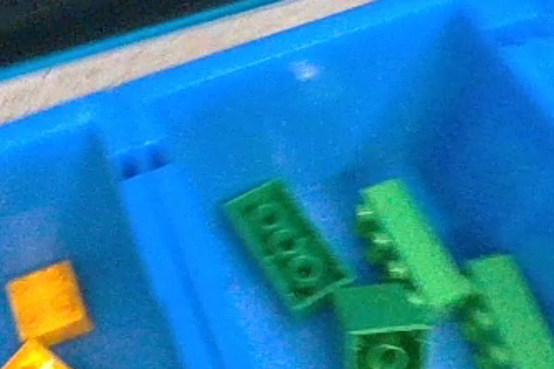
the yellow lego at (45,298) depth estimate (inches): 12
